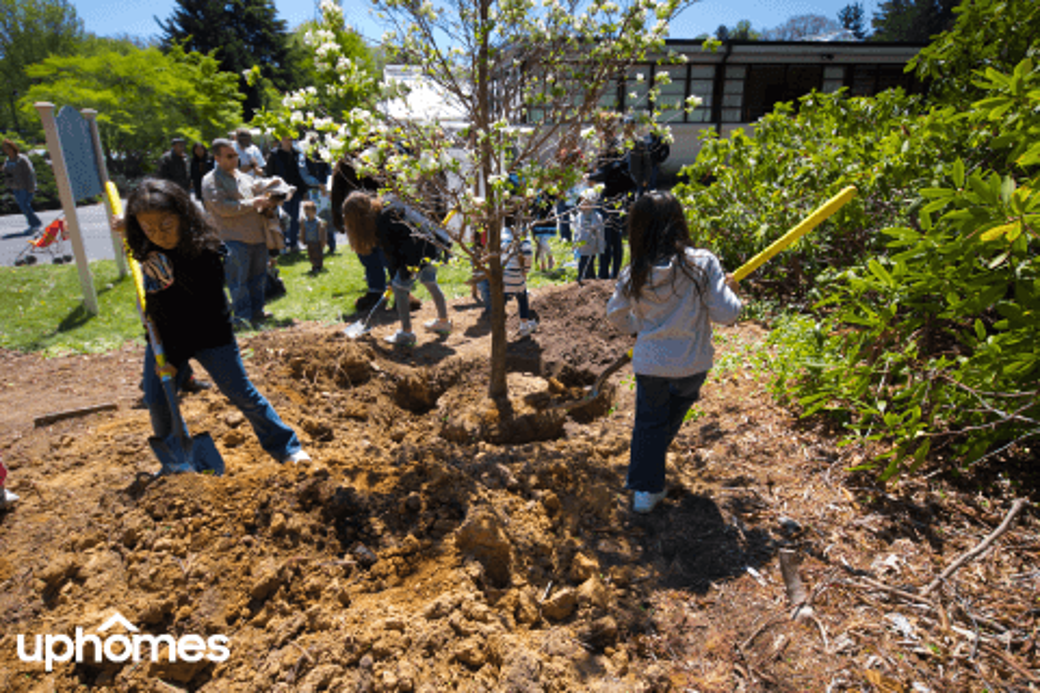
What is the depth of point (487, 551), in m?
2.48
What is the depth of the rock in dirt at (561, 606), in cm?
233.2
